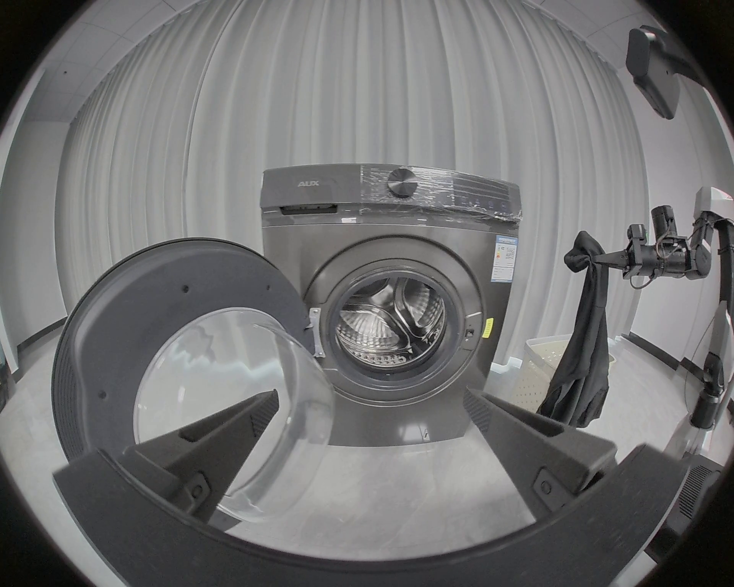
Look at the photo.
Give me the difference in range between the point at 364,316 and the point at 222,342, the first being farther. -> 58.6cm
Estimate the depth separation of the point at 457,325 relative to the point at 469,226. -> 7.8cm
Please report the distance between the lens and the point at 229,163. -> 66.7cm
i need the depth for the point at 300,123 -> 67.6cm
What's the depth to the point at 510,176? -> 75.6cm
